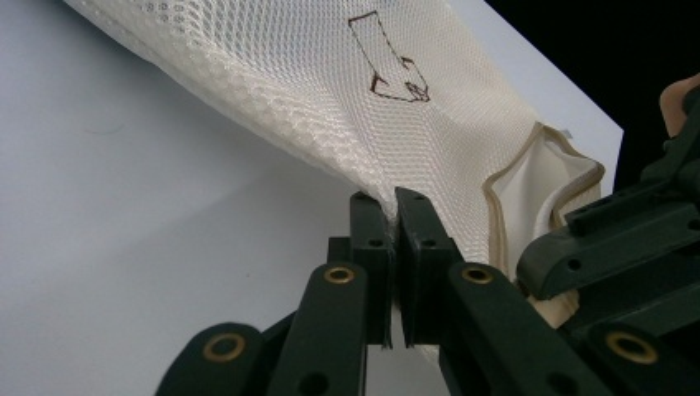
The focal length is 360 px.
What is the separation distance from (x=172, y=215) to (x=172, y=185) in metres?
0.013

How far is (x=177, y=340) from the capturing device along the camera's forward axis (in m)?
0.108

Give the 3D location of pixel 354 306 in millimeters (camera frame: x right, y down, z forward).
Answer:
(1, 18, 60)

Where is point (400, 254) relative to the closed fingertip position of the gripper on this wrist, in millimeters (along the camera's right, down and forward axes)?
(2, 6, -28)

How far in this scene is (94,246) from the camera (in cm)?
11.1

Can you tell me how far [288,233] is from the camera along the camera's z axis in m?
0.145

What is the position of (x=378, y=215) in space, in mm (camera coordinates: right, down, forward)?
(7, 4, 88)

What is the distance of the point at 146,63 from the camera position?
157 mm

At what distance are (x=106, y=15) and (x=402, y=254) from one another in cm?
12.9

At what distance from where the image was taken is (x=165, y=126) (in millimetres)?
145

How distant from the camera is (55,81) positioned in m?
0.133

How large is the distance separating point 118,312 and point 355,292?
0.082m

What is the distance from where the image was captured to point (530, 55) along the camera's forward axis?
0.440 meters

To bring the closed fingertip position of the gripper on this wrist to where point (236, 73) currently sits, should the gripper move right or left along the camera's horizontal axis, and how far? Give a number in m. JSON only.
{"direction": "left", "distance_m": 0.039}

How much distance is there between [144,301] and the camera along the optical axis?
0.358 ft

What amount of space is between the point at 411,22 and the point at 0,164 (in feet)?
0.764

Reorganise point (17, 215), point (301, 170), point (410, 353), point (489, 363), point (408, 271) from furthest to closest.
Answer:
point (301, 170)
point (410, 353)
point (17, 215)
point (408, 271)
point (489, 363)

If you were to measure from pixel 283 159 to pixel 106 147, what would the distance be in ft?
0.222

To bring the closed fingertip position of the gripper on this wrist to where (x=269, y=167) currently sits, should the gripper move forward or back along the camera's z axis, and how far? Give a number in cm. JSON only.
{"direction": "forward", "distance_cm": 4.5}

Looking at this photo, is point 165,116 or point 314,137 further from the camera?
point 165,116

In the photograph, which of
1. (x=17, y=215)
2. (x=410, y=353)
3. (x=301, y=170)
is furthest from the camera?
(x=301, y=170)

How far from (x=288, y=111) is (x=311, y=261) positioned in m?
0.069

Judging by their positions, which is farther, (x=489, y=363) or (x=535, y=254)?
(x=535, y=254)

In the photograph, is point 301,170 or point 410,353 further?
point 301,170

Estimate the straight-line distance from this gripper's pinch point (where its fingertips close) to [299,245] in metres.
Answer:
0.045

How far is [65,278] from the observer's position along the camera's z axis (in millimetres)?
103

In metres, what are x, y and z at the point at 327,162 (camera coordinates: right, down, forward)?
(-0.006, -0.009, 0.093)
